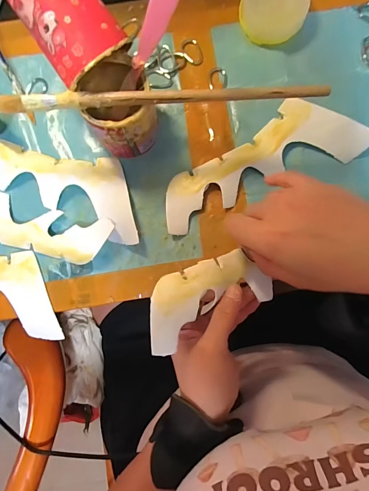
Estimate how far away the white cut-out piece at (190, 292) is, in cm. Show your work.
Opposite edges: (150, 344), (270, 278)
True span ≈ 11.7 cm
Apparent span = √((270 - 150)² + (344 - 278)²) = 137 px
Focal length ≈ 310 px
Depth = focal length × true span / apparent span = 310 × 11.7 / 137 = 26.5 cm
